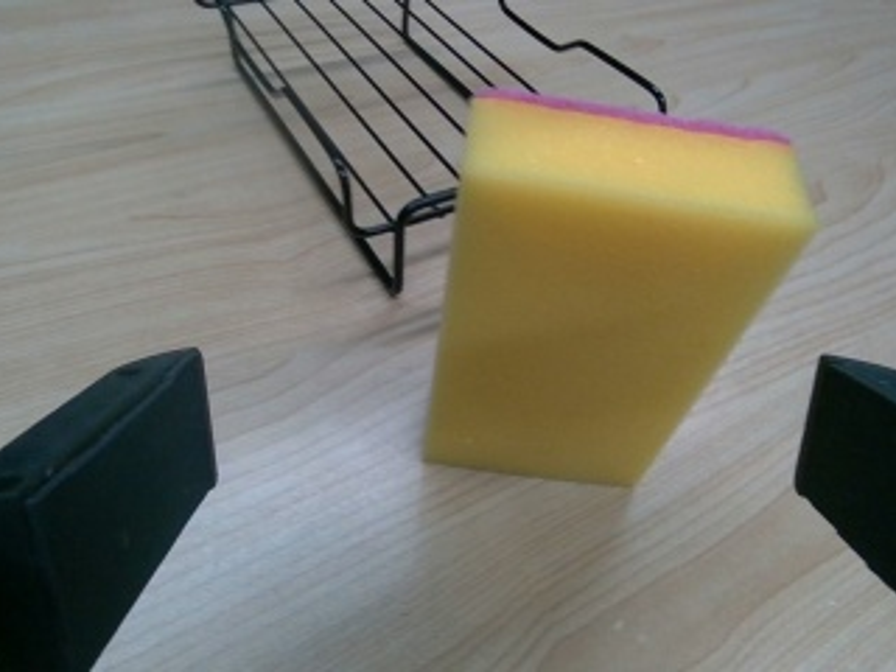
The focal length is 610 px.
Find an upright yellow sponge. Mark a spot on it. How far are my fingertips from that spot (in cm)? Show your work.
Where the fingertips would meet: pixel (494, 376), depth ≈ 11.4 cm
Upright yellow sponge: pixel (611, 287), depth ≈ 12.9 cm
Forward = object depth - fingertip depth = 12.9 - 11.4 = 1.5 cm
Right of the fingertips ≈ 2.6 cm
Down from the fingertips ≈ -1.8 cm
Total distance = sqrt(forward^2 + right^2 + down^2) = sqrt(1.5^2 + 2.6^2 + (-1.8)^2) = 3.5 cm
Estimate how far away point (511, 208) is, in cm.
11.6
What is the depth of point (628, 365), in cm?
14.8
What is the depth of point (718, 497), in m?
0.197
